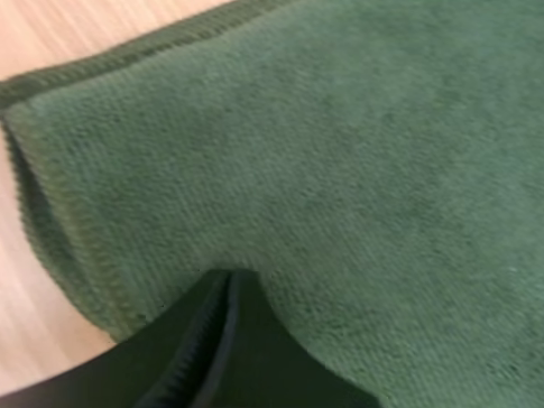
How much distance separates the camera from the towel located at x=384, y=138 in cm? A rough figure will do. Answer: Maybe 14 centimetres.
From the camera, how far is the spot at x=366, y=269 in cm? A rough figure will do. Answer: It's about 14 centimetres away.
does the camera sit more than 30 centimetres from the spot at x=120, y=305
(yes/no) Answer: No
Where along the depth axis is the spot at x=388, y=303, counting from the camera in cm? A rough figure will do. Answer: The camera is 14 centimetres from the spot at x=388, y=303.
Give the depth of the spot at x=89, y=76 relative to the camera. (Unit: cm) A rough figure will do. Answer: It's roughly 12 centimetres from the lens.
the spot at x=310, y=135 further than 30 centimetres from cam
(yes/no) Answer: No
